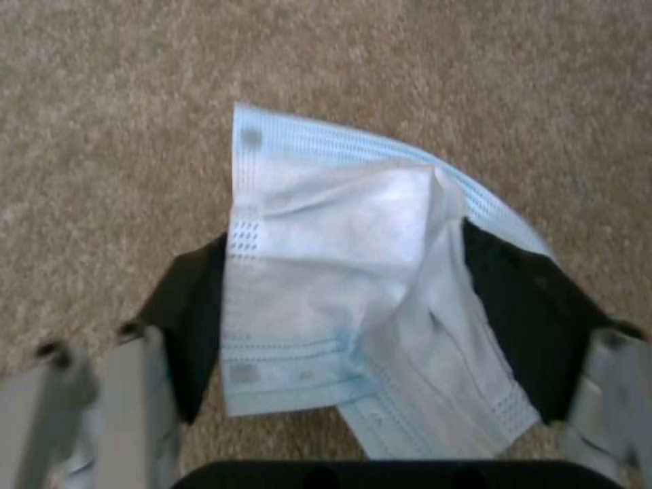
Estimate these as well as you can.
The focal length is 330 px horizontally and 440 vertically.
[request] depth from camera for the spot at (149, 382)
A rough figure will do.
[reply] 7cm.
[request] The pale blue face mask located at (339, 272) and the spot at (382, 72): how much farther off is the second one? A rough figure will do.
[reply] 4cm.
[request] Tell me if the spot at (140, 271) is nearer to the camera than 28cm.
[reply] Yep.
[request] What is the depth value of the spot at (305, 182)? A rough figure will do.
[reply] 14cm.
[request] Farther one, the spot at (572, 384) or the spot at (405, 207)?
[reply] The spot at (405, 207).
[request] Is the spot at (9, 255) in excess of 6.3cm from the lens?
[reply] Yep.
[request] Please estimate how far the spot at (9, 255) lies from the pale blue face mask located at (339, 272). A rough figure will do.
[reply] 14cm.
